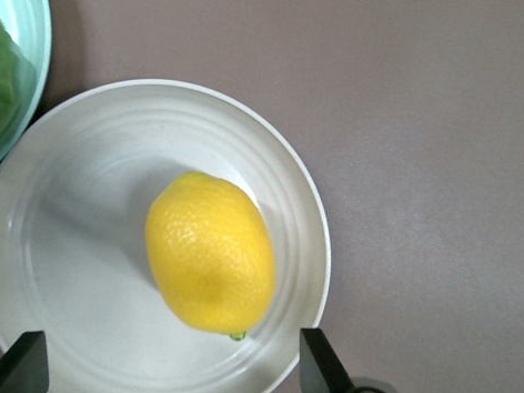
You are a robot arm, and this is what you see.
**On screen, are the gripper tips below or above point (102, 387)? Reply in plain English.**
In the image, the gripper tips are above point (102, 387).

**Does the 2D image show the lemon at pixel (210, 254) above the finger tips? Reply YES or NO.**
YES.

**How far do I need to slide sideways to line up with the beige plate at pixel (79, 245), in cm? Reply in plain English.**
Maybe 6.2 centimetres to the left.

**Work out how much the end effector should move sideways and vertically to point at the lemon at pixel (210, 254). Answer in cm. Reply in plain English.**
Shift 1.5 centimetres to the right and 2.2 centimetres up.

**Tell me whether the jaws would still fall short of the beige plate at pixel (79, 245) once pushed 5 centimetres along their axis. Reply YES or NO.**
YES

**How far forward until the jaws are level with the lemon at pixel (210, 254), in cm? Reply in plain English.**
Approximately 3.4 centimetres.

